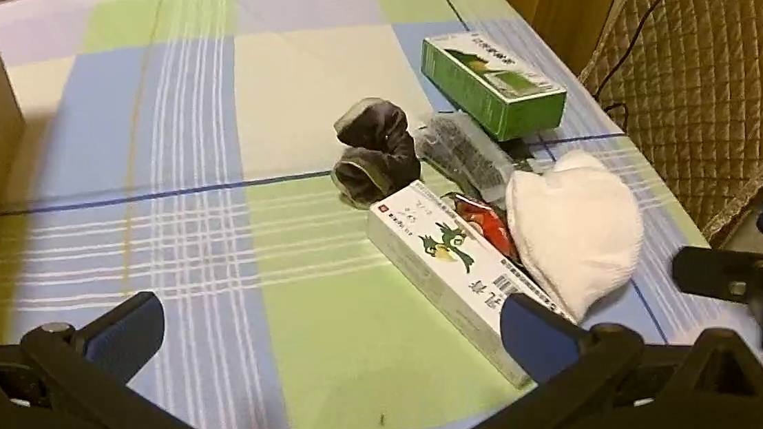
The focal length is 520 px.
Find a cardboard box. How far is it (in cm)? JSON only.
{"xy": [433, 246], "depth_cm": 26.7}
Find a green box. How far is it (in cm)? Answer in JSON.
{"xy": [509, 97], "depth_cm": 32.5}
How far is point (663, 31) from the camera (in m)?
0.711
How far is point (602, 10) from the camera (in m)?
0.911
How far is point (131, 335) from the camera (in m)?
0.114
